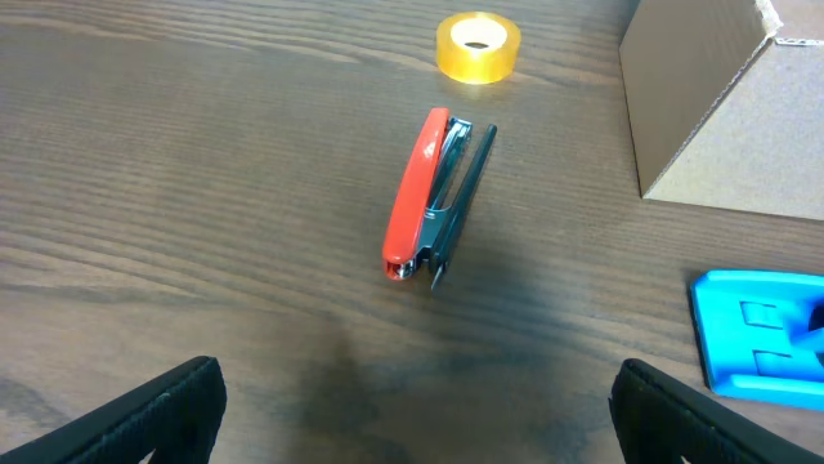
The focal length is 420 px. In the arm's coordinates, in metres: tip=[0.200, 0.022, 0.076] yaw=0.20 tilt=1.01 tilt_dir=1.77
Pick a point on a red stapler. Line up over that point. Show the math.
Red stapler: pixel (425, 230)
Going straight down, the gripper lands at: (411, 429)
Gap right in the image ≈ 0.006 m
Gap up in the image ≈ 0.083 m
Image right, in the arm's axes = (cos(yaw), sin(yaw)) = (cos(0.20), sin(0.20)) = (0.980, 0.199)
Image up, in the arm's axes = (-sin(yaw), cos(yaw)) = (-0.199, 0.980)
Move = gap right × image right + gap up × image up = 0.006 × (0.980, 0.199) + 0.083 × (-0.199, 0.980) = (-0.011, 0.083) m
Target = tip + move = (0.200, 0.022) + (-0.011, 0.083) = (0.189, 0.105) m
Distance to move = √((-0.011)² + 0.083²) = 0.084 m
Lined up already (within 0.02 m)? 0.084 ≥ 0.02, so no
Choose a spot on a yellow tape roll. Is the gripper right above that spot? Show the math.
Yellow tape roll: pixel (479, 36)
Going straight down, the gripper lands at: (411, 429)
Gap right in the image ≈ 0.043 m
Gap up in the image ≈ 0.239 m
Image right, in the arm's axes = (cos(yaw), sin(yaw)) = (cos(0.20), sin(0.20)) = (0.980, 0.199)
Image up, in the arm's axes = (-sin(yaw), cos(yaw)) = (-0.199, 0.980)
Move = gap right × image right + gap up × image up = 0.043 × (0.980, 0.199) + 0.239 × (-0.199, 0.980) = (-0.005, 0.243) m
Target = tip + move = (0.200, 0.022) + (-0.005, 0.243) = (0.195, 0.265) m
Distance to move = √((-0.005)² + 0.243²) = 0.243 m
Lined up (within 0.02 m)? 0.243 ≥ 0.02, so no
